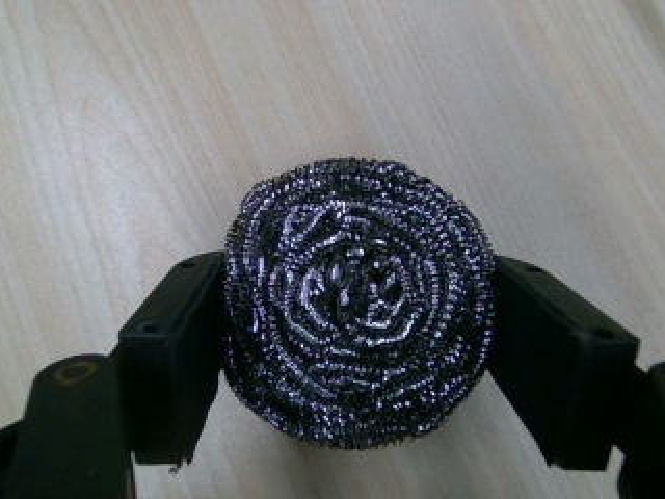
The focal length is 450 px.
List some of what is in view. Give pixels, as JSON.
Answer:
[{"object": "round steel-wire scourer", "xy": [358, 302]}]

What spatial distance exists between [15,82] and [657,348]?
0.192 m

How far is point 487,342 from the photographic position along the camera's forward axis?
0.077 meters

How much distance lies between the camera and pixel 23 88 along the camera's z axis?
123mm

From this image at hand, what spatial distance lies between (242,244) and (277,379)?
22mm

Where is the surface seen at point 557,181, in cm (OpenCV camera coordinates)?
(6.2, -1.9, 12.8)

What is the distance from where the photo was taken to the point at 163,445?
68 millimetres

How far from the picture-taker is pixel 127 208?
0.399ft

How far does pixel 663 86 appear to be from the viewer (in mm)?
131

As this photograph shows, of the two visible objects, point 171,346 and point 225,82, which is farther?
point 225,82

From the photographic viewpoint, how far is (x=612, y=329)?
0.069 m

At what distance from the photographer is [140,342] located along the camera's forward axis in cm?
6.3

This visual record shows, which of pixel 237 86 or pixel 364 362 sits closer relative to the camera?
pixel 364 362

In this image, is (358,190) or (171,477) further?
(171,477)

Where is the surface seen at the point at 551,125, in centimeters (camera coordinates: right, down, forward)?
(6.1, -3.4, 12.9)

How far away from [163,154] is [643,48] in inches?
5.45

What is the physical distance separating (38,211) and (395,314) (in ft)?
0.347

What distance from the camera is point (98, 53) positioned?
0.125 meters
